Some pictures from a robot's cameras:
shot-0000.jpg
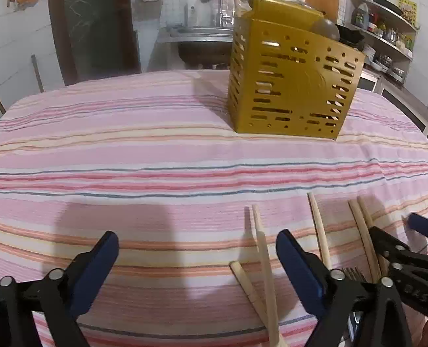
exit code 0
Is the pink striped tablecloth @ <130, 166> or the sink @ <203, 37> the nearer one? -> The pink striped tablecloth
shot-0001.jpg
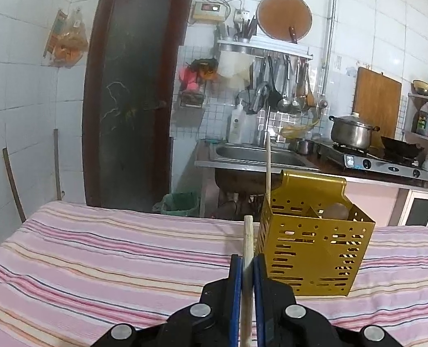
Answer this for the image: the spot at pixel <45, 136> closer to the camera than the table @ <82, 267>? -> Nope
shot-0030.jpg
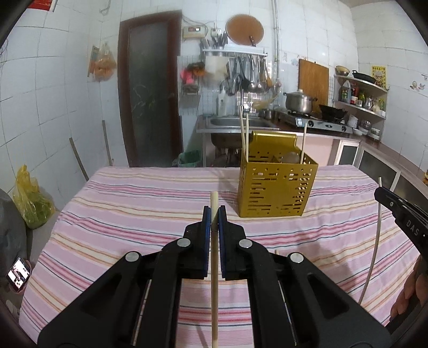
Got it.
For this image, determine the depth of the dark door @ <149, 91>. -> ~139.7 cm
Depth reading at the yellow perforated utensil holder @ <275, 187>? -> ~30.6 cm
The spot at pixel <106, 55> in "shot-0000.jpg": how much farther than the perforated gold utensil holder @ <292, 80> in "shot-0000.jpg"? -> ~97.8 cm
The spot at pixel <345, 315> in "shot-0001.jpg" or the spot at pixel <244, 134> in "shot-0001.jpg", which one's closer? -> The spot at pixel <345, 315> in "shot-0001.jpg"
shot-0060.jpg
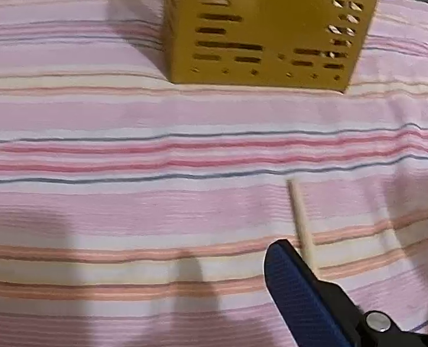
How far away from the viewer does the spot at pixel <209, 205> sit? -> ~18.9 cm
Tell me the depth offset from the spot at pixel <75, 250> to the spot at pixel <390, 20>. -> ~25.4 cm
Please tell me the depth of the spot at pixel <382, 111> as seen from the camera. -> ~27.7 cm
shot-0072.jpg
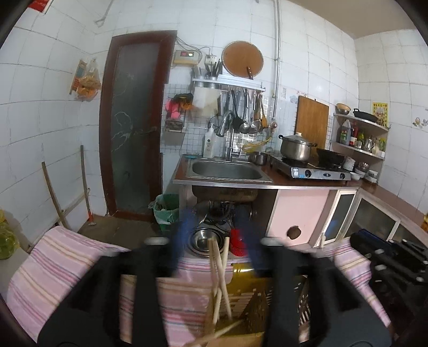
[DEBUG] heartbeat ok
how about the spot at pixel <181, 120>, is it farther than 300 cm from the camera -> Nope
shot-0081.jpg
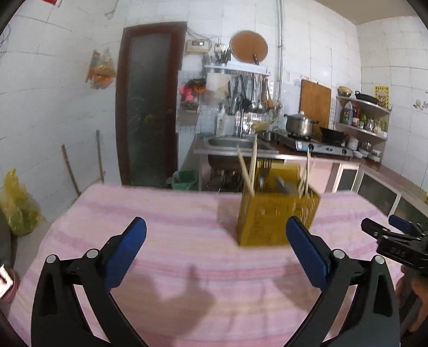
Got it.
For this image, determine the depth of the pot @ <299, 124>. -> ~119.6 cm
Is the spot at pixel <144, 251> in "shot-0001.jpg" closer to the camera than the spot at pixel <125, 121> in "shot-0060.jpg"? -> Nope
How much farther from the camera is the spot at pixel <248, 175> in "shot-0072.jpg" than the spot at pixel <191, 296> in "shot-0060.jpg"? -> 90.7 cm
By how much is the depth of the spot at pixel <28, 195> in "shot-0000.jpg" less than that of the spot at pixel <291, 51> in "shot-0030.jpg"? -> 109.1 cm
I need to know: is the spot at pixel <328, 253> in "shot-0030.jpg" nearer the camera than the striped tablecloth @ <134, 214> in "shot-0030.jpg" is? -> Yep
